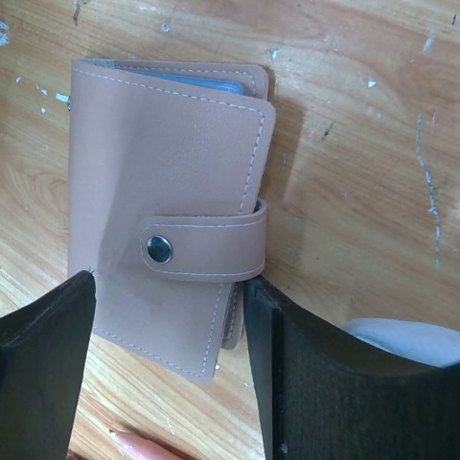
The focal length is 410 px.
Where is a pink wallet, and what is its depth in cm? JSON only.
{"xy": [166, 163], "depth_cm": 12.9}
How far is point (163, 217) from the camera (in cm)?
13.1
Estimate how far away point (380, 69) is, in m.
0.112
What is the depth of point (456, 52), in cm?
10.3
